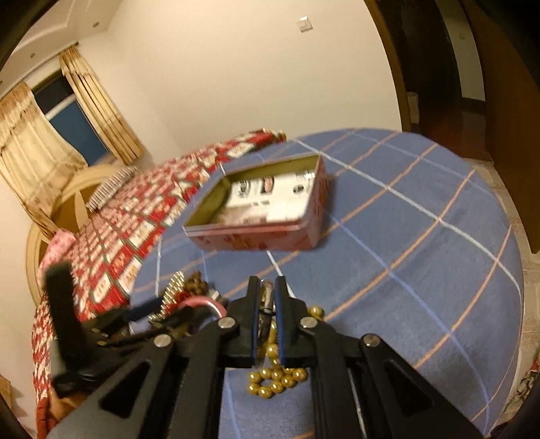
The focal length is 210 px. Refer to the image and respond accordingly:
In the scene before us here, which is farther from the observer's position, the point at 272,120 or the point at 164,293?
the point at 272,120

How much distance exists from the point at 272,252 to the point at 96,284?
0.525 m

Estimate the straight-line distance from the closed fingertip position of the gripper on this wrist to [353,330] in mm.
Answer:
88

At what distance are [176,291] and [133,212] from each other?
65.2cm

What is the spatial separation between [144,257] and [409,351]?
1.608 ft

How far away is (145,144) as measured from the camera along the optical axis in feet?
6.611

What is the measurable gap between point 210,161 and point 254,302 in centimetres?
60.1

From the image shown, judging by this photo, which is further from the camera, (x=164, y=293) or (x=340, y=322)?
(x=164, y=293)

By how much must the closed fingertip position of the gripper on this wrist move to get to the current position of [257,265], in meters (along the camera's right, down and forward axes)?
(-0.009, 0.007, 0.123)

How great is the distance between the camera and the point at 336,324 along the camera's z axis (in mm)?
159

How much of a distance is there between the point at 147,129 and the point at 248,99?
1.368 m

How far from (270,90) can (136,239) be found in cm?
140.7

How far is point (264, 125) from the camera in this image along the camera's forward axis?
1.570 meters

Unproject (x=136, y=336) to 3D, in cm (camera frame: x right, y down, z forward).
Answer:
(-11.2, 9.3, 13.9)

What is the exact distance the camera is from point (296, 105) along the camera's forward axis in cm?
131.3

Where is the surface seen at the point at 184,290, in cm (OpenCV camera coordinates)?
(-9.5, 7.2, 22.7)

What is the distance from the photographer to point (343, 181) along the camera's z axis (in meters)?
0.295

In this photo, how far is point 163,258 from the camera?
34.2 centimetres

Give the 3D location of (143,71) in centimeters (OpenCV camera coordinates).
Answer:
(-132.9, -175.7, 148.1)

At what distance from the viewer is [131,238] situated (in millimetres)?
489

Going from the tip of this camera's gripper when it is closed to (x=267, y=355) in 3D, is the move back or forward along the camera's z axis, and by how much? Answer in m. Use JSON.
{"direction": "forward", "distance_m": 0.031}

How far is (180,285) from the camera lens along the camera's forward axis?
0.765 feet

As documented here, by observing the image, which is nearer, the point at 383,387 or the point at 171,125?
the point at 383,387

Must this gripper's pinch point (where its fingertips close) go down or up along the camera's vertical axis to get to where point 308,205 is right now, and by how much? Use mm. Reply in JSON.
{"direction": "up", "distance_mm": 63}

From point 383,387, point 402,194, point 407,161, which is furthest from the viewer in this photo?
point 407,161

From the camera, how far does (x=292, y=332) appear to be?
7.5 cm

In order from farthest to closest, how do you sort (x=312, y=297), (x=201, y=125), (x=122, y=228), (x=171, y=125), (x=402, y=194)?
(x=171, y=125), (x=201, y=125), (x=122, y=228), (x=402, y=194), (x=312, y=297)
